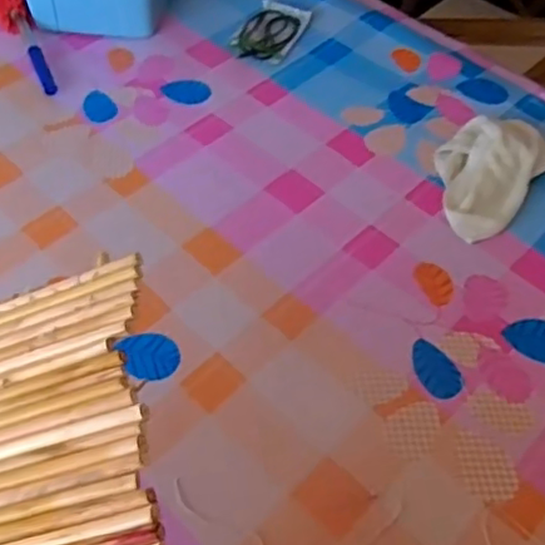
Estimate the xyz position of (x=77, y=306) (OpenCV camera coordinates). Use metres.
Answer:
(-0.123, 0.021, 0.437)

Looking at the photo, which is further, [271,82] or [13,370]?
[271,82]

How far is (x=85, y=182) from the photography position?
1062mm

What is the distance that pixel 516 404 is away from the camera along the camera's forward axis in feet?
2.900

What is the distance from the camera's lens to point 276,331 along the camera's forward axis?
92.9 cm

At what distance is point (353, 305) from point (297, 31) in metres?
0.583

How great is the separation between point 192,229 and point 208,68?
1.122 feet

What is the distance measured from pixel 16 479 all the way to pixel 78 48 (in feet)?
3.342

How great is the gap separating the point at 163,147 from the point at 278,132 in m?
0.189

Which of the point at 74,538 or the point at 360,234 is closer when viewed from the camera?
the point at 74,538

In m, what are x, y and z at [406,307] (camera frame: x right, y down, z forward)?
(0.183, 0.048, 0.965)

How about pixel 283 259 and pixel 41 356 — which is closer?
pixel 41 356

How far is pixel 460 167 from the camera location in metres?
1.098

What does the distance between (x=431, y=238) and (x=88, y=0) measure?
0.714 meters

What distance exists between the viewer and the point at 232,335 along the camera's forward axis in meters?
0.924

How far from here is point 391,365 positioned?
905 mm

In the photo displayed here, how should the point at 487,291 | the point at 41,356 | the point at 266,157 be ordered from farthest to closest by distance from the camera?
the point at 266,157
the point at 487,291
the point at 41,356

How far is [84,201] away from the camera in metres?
1.043

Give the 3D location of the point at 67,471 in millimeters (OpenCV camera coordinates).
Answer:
(-110, 107, 371)

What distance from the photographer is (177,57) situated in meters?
1.238

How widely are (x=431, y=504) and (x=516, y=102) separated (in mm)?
728

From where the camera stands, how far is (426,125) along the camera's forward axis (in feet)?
3.813

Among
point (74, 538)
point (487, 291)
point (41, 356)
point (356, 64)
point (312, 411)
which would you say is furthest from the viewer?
point (356, 64)
